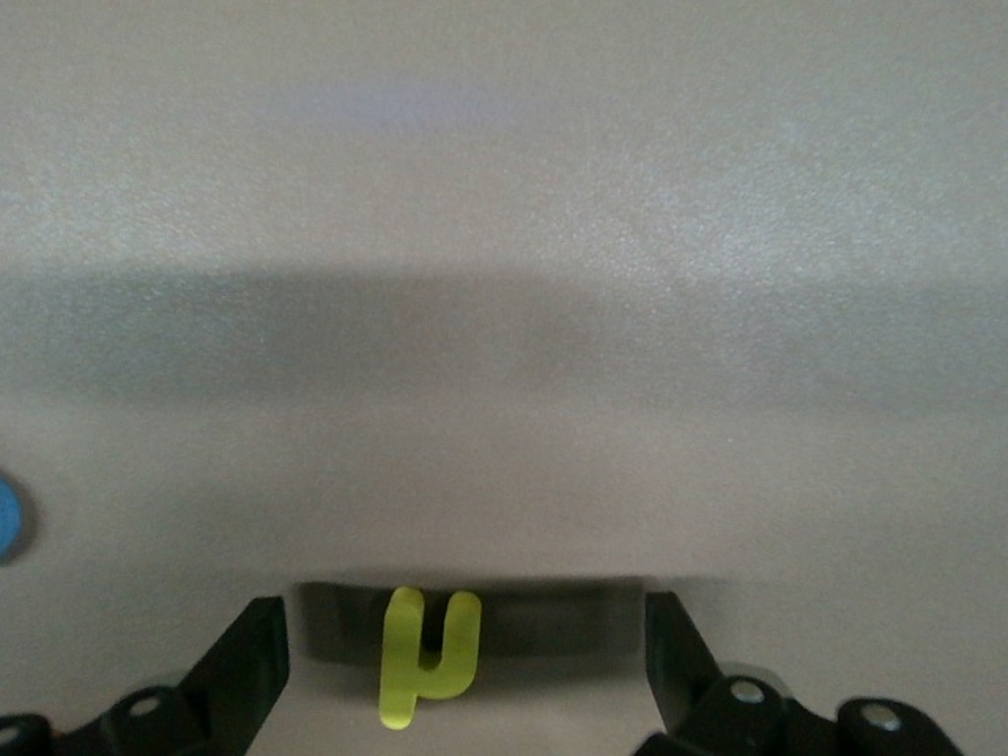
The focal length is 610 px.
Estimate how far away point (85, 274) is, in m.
0.141
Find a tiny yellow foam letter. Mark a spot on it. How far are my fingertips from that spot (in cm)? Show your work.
Where the fingertips would meet: at (467, 602), depth ≈ 16.4 cm
Tiny yellow foam letter: at (415, 673), depth ≈ 14.5 cm
Forward = object depth - fingertip depth = 14.5 - 16.4 = -1.9 cm
Right of the fingertips ≈ -1.1 cm
Down from the fingertips ≈ 1.0 cm
Straight-line distance = √(forward² + right² + down²) = √((-1.9)² + (-1.1)² + 1.0²) = 2.4 cm
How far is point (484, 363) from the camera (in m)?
0.144
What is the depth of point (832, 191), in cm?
13.8
